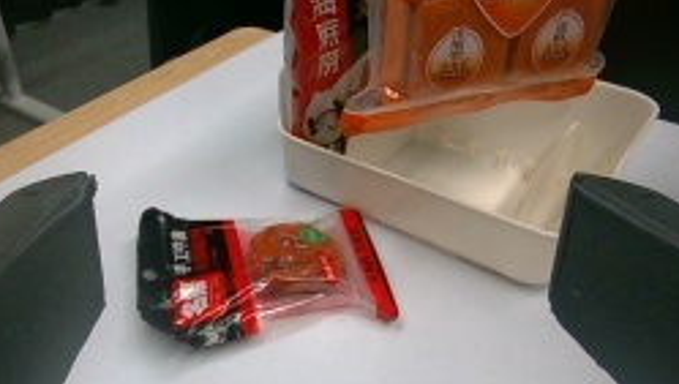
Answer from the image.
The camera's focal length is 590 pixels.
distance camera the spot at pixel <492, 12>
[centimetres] 37.9cm
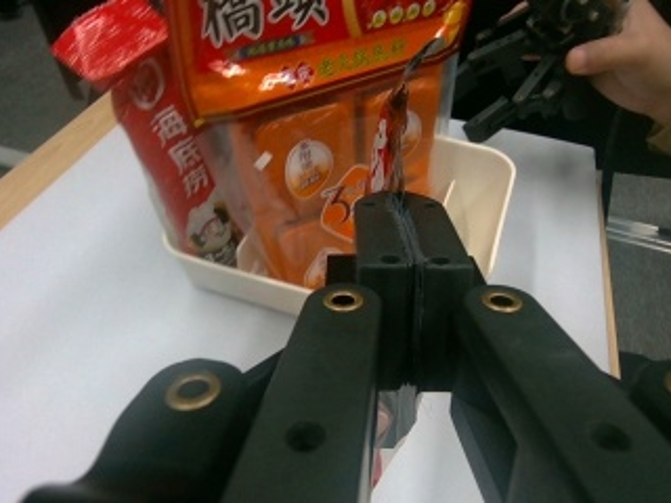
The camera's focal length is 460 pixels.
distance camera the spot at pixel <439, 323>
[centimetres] 8.8cm
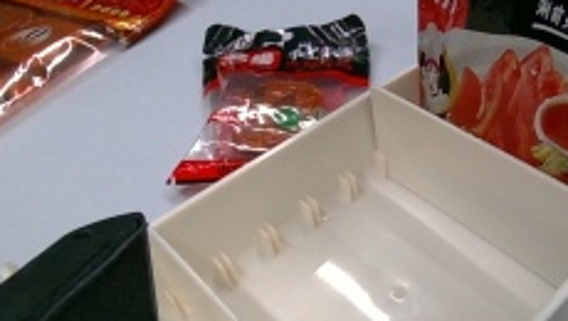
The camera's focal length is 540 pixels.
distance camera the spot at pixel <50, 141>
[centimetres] 37.3cm
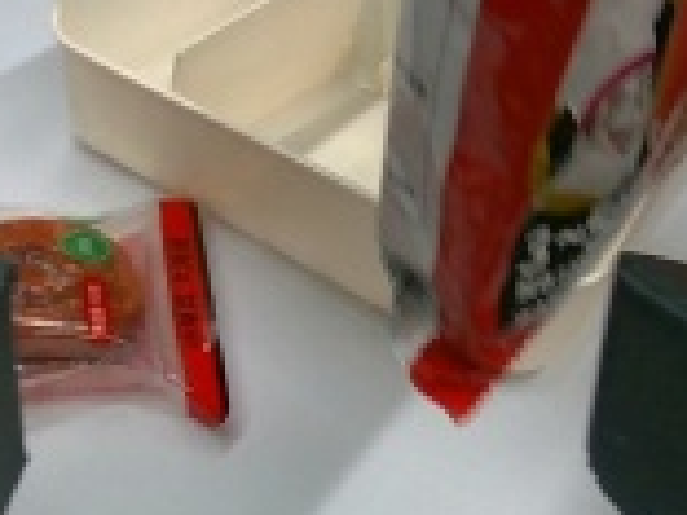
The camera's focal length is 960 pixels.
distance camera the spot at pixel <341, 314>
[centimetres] 33.9cm
